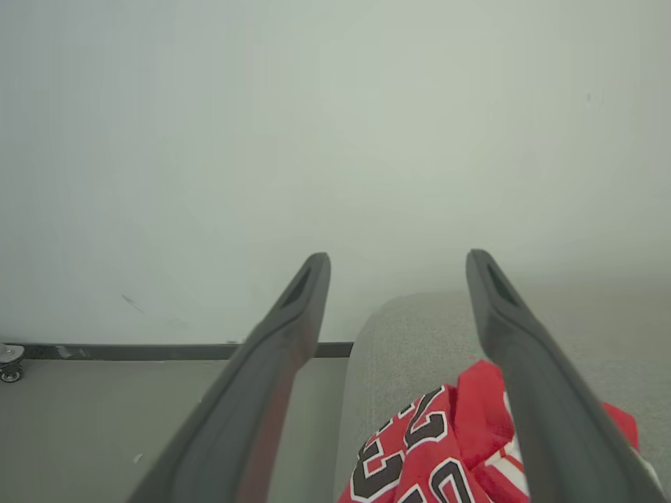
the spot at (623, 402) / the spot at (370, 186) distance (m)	0.442
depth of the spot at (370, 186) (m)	0.585
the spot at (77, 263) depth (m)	0.727
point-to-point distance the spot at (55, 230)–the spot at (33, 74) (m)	0.273
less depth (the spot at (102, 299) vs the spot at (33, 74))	spot at (33, 74)
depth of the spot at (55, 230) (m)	0.693
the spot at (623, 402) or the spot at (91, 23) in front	spot at (623, 402)
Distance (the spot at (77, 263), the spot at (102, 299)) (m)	0.088
